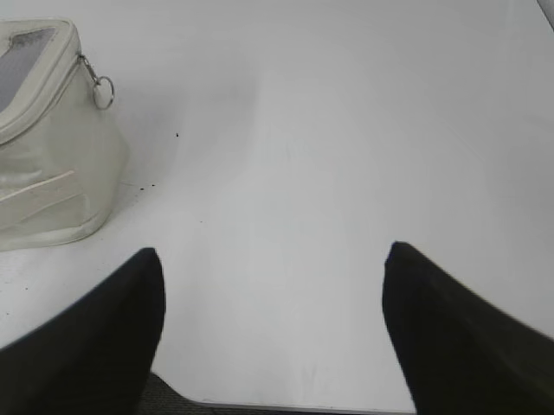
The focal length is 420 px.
[request] Estimate depth: the bag at column 47, row 165. In inches, please.
[reply] Roughly 12.5 in.
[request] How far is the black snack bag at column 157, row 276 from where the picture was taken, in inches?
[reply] I can't find the black snack bag in this picture.
